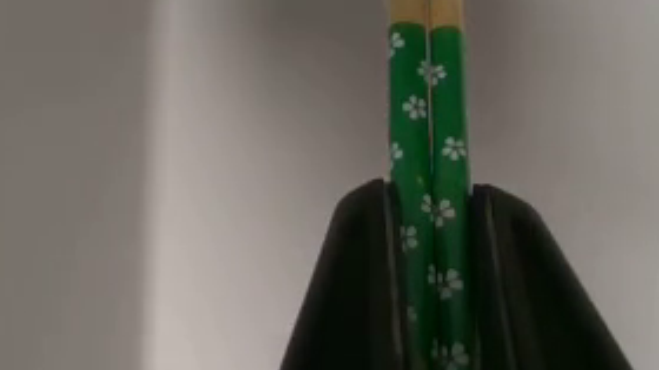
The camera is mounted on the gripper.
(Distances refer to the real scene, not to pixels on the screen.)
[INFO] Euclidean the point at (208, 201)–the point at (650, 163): 14.8 cm
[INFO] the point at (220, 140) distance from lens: 26.4 cm
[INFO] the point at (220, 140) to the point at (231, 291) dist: 5.2 cm
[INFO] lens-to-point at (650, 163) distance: 24.8 cm
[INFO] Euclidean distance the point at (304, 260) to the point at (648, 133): 12.1 cm
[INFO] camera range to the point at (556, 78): 24.8 cm
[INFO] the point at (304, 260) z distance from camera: 26.5 cm
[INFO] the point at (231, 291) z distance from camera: 26.9 cm
